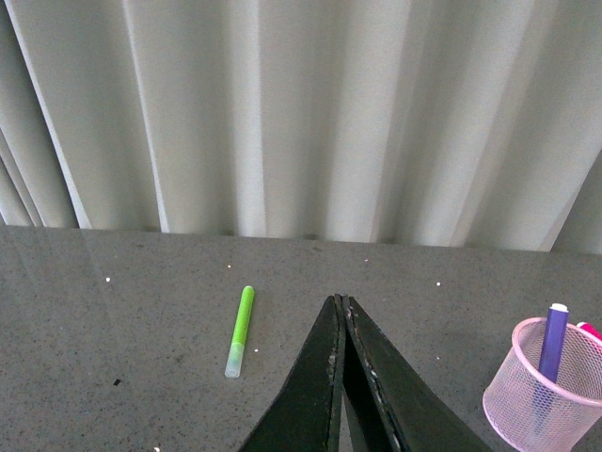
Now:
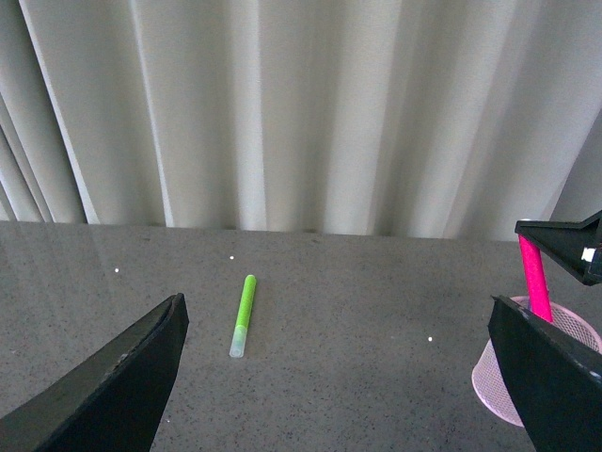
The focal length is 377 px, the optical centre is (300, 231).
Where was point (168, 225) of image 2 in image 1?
[163, 230]
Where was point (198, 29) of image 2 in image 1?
[194, 26]
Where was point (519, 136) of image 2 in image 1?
[532, 140]
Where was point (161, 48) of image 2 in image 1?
[154, 46]
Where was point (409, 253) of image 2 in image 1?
[415, 263]
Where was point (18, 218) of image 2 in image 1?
[6, 222]
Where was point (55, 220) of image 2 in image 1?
[45, 225]
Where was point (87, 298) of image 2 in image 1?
[75, 311]
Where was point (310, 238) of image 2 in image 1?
[312, 246]
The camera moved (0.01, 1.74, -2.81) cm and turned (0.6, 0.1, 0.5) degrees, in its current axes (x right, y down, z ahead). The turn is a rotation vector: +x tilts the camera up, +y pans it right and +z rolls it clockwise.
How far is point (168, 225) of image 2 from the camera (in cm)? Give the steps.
Same point in image 1: (163, 230)
Lens distortion: small
Corrected for the turn = (163, 230) rotated by (-0.6, -0.1, -0.5) degrees = (162, 235)
Shift in y = 235 − 225 = 10 px
Pixels from centre = 235 − 231 = 4 px
Depth = (focal length × move down − pixels from centre × move ahead) / shift = (377 × 1.74 − 4 × (-2.81)) / 10 = (655.98 − (-11.24)) / 10 = 667.22 / 10 = 66.7 cm
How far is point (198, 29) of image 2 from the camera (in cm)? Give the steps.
Same point in image 1: (194, 26)
Lens distortion: small
Corrected for the turn = (194, 26) rotated by (-0.6, -0.1, -0.5) degrees = (192, 32)
Shift in x = 192 − 198 = -6 px, too small to triangulate
Depth by eye ≈ 50.5 cm
